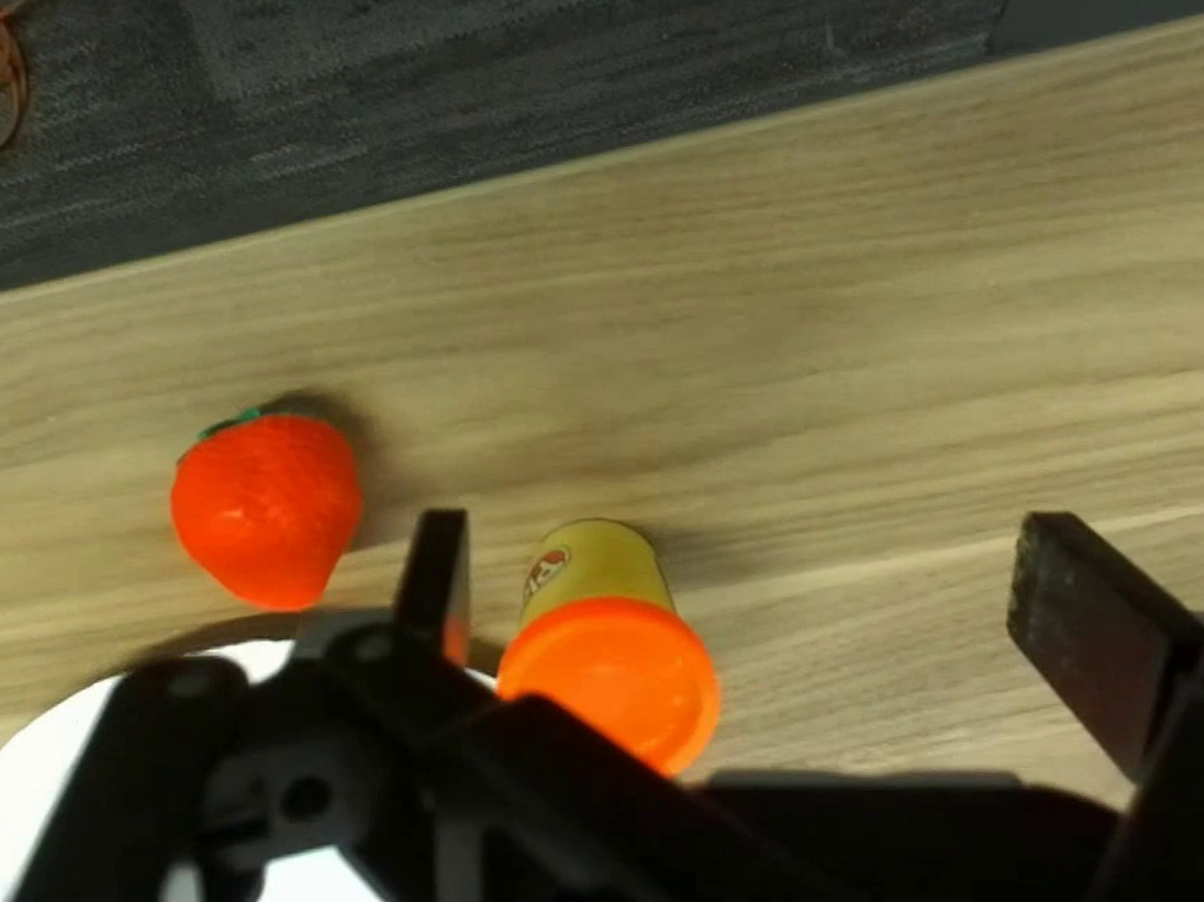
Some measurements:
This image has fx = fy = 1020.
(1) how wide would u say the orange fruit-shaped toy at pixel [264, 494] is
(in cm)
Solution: 4.3
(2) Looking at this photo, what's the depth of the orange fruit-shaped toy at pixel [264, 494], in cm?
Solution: 23.0
